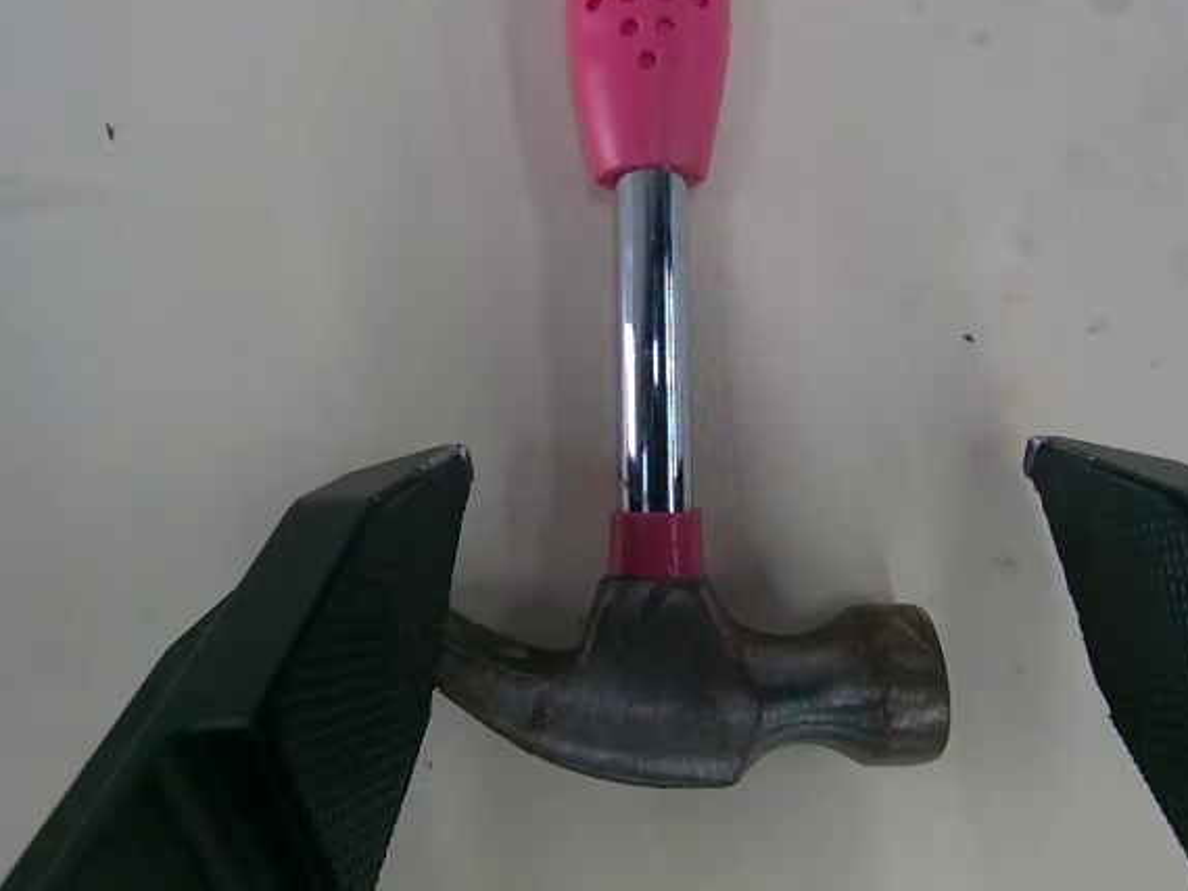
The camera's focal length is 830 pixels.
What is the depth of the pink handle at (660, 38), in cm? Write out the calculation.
Physical size ≈ 2.1 cm
Opposite edges: (571, 38), (727, 38)
Size in the image = 727 − 571 = 156 px
Distance from the camera = focal length × physical size ÷ size in the image = 830 × 2.1 ÷ 156 = 11.2 cm
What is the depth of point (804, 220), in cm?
11.7
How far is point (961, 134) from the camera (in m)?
0.121
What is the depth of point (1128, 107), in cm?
12.5
